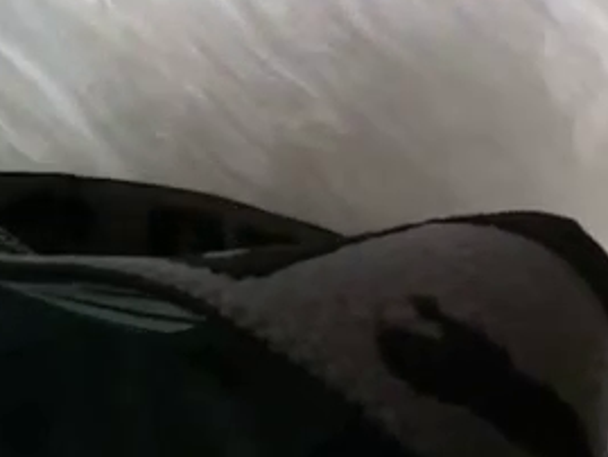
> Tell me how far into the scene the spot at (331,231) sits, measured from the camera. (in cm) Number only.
15.2
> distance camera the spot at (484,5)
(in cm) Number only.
13.5
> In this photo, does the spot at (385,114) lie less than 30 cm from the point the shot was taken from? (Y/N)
Y
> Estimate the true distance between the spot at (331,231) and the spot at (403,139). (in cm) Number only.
2.4
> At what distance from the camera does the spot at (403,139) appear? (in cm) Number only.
14.4
